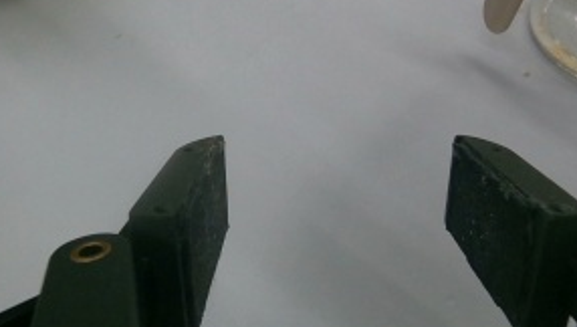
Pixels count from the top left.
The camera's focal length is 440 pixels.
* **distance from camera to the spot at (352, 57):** 20.3 cm
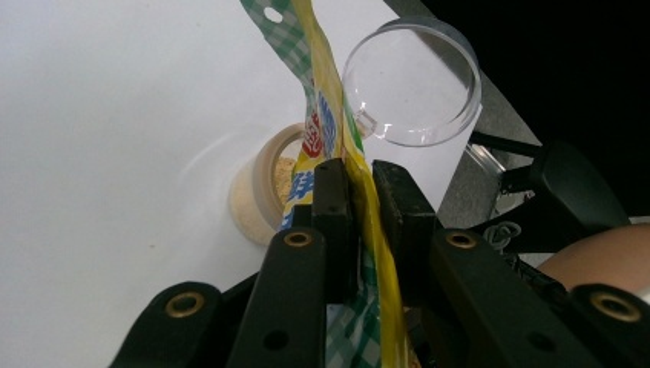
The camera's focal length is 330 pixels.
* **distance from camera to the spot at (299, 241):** 7.5 cm
